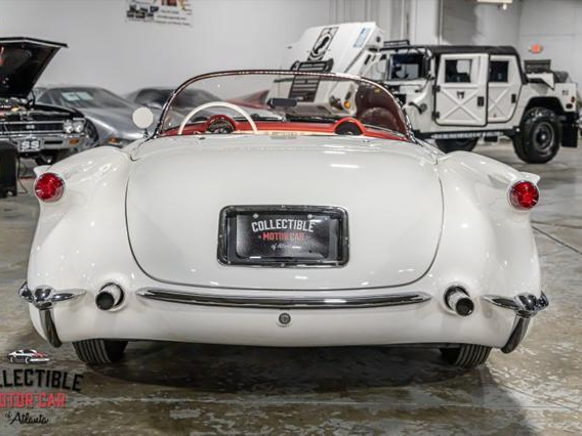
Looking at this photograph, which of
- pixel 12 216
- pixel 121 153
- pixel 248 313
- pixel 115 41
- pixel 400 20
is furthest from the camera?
pixel 400 20

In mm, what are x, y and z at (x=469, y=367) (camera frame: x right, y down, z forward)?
(683, 574, 3117)

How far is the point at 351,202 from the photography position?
261 cm

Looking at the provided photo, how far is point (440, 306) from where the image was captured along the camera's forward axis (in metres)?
2.56

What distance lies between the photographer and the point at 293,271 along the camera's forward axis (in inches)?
99.1

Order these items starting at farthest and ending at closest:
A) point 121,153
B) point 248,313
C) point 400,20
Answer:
point 400,20, point 121,153, point 248,313

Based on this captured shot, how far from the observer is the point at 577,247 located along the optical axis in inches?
230

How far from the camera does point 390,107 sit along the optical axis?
163 inches

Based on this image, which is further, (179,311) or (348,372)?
(348,372)

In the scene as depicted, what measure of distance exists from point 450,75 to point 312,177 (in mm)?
10208

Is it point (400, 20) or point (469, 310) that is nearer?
point (469, 310)

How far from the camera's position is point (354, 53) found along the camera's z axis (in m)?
13.0

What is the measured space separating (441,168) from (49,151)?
26.8ft

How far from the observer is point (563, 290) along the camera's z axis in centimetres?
447

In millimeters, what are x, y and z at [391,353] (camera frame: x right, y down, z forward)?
(412, 555, 3330)

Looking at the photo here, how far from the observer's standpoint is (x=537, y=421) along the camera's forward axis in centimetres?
264

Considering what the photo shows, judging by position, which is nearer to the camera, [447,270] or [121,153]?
[447,270]

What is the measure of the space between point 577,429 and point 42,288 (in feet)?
5.76

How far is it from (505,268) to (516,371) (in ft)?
2.21

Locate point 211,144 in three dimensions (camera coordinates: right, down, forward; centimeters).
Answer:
(-29, -27, 295)

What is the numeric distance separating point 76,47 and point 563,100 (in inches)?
343

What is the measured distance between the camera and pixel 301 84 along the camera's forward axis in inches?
315

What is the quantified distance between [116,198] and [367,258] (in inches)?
33.7
